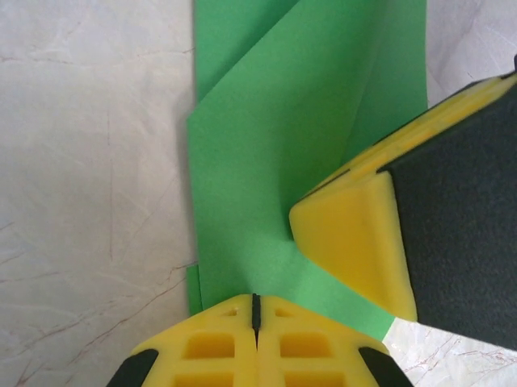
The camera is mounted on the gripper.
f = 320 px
**Fingertips to the green paper at [230, 26]: how far (inches)? Digits only.**
3.2

